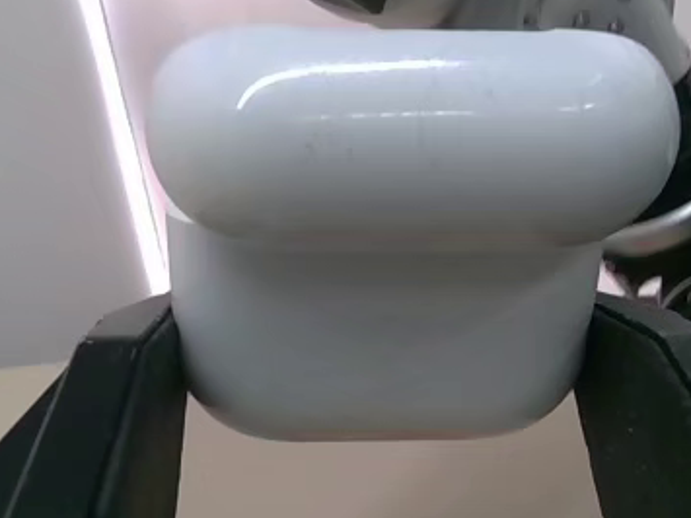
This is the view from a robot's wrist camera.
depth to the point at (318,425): 91 mm.
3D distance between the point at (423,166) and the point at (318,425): 36 mm.
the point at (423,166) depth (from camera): 70 mm.
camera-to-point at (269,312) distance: 84 mm.
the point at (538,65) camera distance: 72 mm.
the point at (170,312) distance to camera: 91 mm.
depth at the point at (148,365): 78 mm.
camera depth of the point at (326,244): 76 mm.
